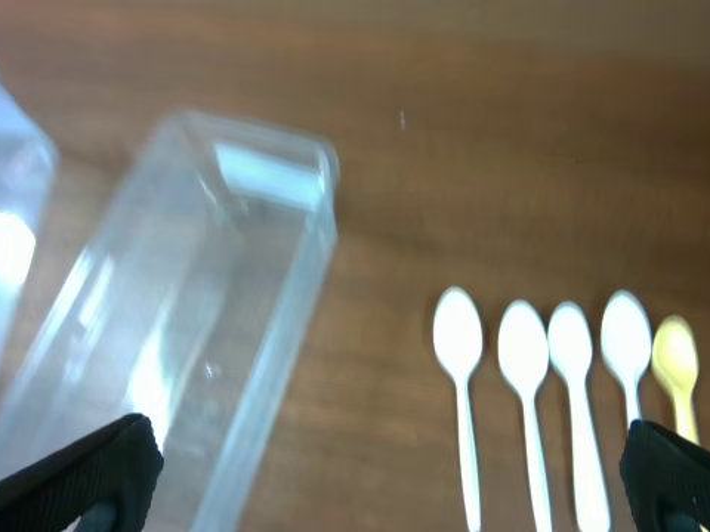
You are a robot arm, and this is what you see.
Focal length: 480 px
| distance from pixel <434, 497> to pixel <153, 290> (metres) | 0.27 |
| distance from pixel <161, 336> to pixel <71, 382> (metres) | 0.07 |
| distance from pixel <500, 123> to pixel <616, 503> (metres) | 0.32 |
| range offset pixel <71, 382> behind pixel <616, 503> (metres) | 0.06 |
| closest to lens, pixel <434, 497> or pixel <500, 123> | pixel <434, 497> |
